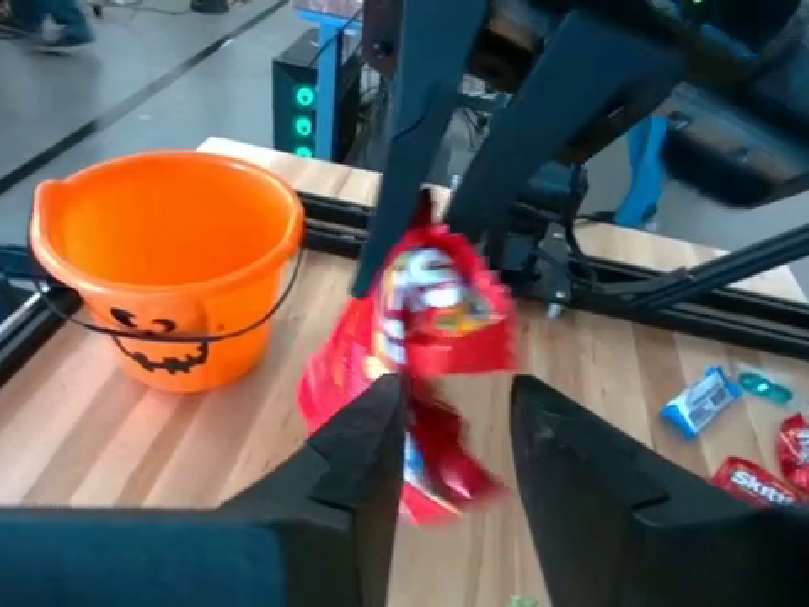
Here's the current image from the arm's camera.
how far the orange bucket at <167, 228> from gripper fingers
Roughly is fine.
about 16 inches
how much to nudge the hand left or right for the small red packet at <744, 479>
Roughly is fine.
right by 10 inches
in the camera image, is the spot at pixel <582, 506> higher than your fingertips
no
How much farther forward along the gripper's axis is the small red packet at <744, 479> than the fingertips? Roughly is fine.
about 10 inches
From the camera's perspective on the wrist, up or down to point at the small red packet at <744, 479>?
down
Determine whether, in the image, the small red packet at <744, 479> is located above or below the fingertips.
below
